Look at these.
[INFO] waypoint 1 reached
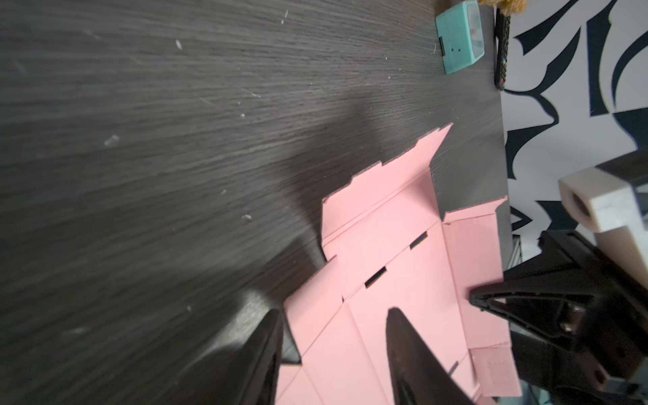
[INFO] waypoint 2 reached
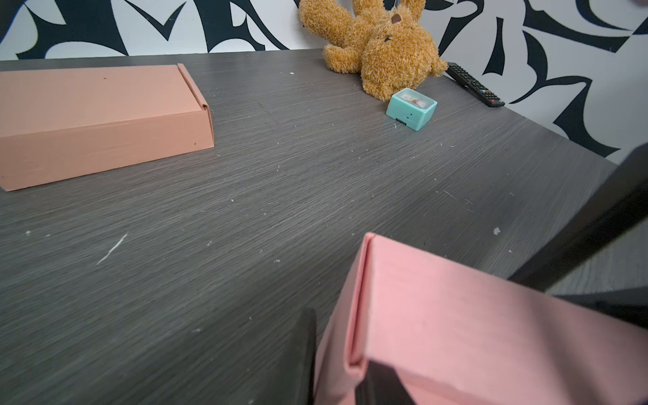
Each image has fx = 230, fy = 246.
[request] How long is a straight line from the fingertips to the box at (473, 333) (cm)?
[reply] 5.2
